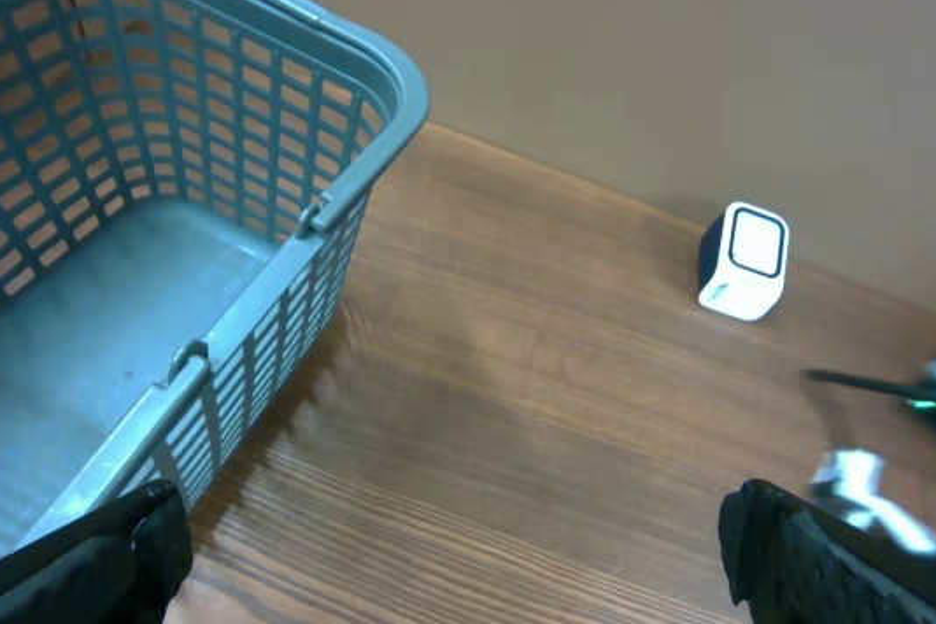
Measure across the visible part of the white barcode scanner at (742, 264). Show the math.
Physical size ~ 14.4 cm
Endpoints: (736, 317), (749, 204)
Apparent size = sqrt((749 - 736)**2 + (317 - 204)**2) = 114 px
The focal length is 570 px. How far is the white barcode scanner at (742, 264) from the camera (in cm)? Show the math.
Depth = focal length * physical size / apparent size = 570 * 14.4 / 114 = 72.0 cm
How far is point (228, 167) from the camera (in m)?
0.538
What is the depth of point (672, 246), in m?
0.778
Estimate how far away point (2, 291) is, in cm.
48.3
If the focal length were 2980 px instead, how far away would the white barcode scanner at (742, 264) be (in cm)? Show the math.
Depth = focal length * physical size / apparent size = 2980 * 14.4 / 114 = 376.4 cm
